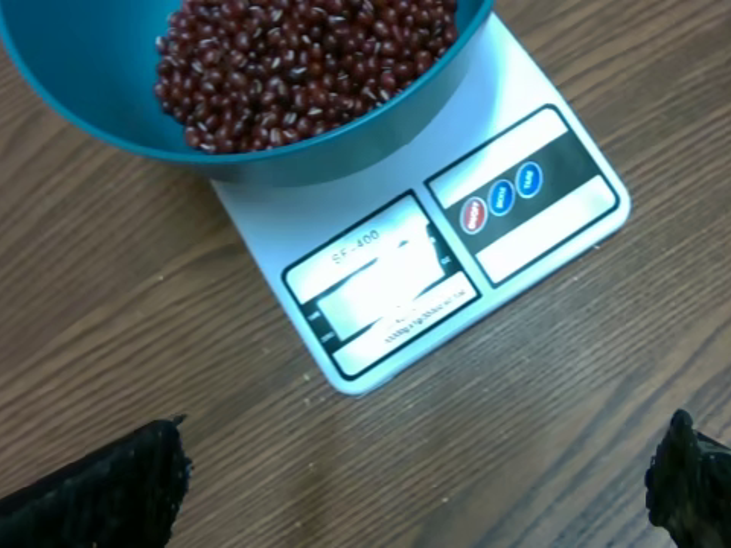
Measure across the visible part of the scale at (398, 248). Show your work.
Actual span ≈ 15.2 cm
Opposite edges: (276, 297), (572, 112)
Span in pixels = √((572 - 276)² + (297 - 112)²) = 349 px
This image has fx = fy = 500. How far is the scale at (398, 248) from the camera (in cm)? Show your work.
Distance = focal length × actual span / span in pixels = 500 × 15.2 / 349 = 21.8 cm
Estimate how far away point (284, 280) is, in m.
0.212
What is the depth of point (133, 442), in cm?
8.1
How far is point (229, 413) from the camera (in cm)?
22.1
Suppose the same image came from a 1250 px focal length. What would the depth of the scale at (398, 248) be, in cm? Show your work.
Distance = focal length × actual span / span in pixels = 1250 × 15.2 / 349 = 54.4 cm
